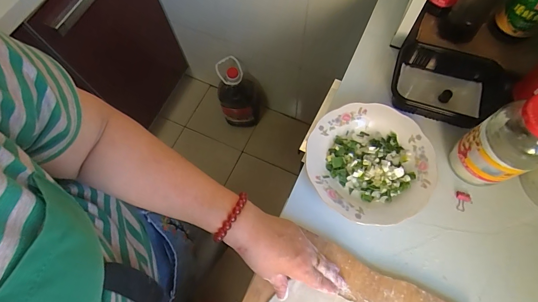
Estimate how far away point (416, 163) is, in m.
0.475
